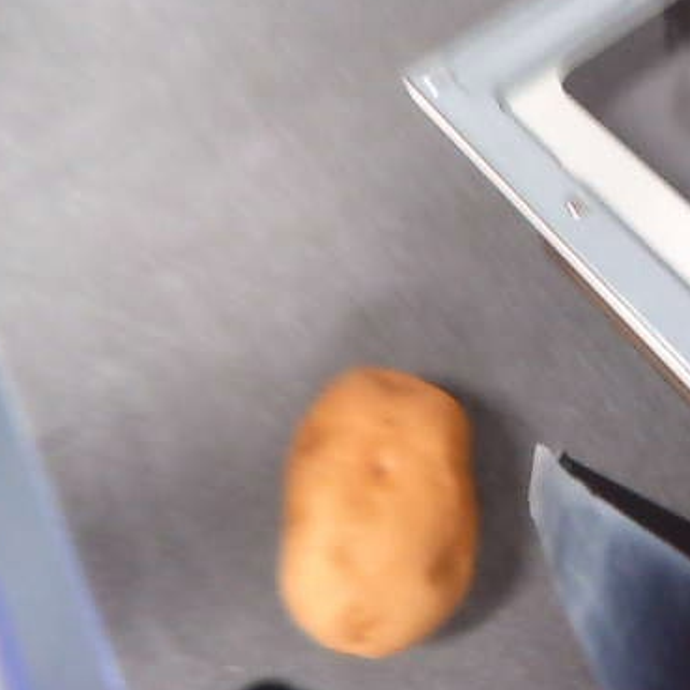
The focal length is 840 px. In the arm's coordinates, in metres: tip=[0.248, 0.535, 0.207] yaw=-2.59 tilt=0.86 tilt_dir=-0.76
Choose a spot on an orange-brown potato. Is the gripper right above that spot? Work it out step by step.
Orange-brown potato: at (380, 507)
Where the gripper would land: (388, 584)
Offset right in the picture ≈ 0.001 m
Offset up in the picture ≈ 0.022 m
Picture right, in the arm's axes = (cos(yaw), sin(yaw)) = (cos(-2.59), sin(-2.59)) = (-0.852, -0.524)
Picture up, in the arm's axes = (-sin(yaw), cos(yaw)) = (0.524, -0.852)
Move = offset right × picture right + offset up × picture up = 0.001 × (-0.852, -0.524) + 0.022 × (0.524, -0.852) = (0.011, -0.019) m
New position = tip + move = (0.248, 0.535) + (0.011, -0.019) = (0.259, 0.516) m
Distance to move = √(0.011² + (-0.019)²) = 0.022 m
Lined up (within 0.02 m)? 0.022 ≥ 0.02, so no
